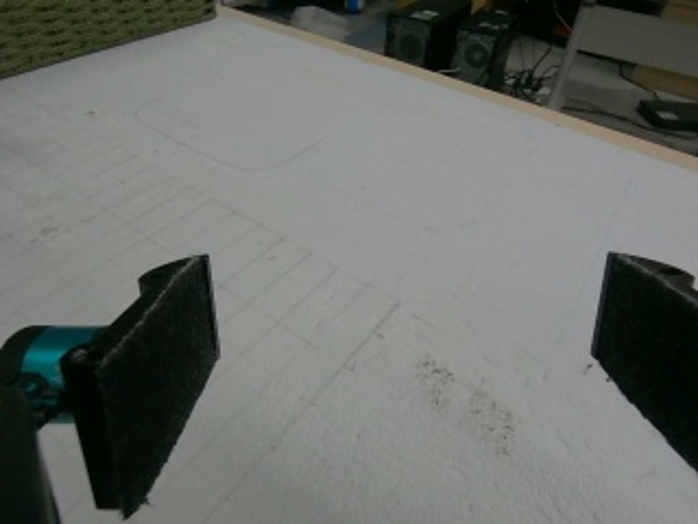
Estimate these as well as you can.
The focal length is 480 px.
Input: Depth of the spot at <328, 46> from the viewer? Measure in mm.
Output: 508 mm
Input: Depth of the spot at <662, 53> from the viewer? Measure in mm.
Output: 1564 mm
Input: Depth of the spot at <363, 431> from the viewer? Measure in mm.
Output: 190 mm
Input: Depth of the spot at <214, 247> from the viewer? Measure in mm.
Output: 264 mm
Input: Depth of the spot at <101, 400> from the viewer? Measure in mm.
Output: 61 mm
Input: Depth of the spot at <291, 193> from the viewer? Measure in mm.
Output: 305 mm
